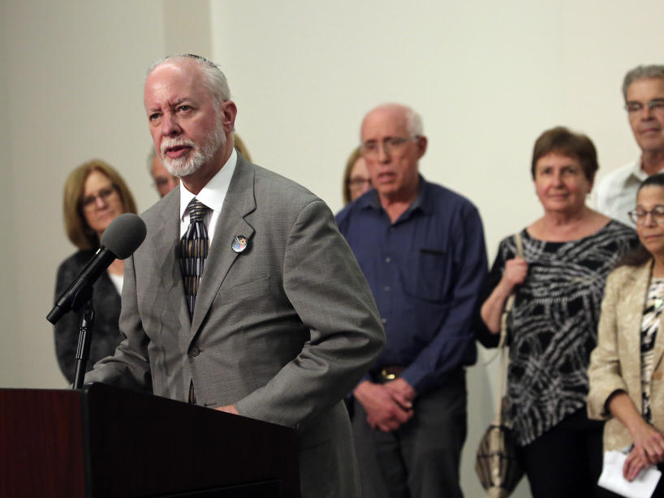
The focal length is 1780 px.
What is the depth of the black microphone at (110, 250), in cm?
322.0
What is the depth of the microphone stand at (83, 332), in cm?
318.1
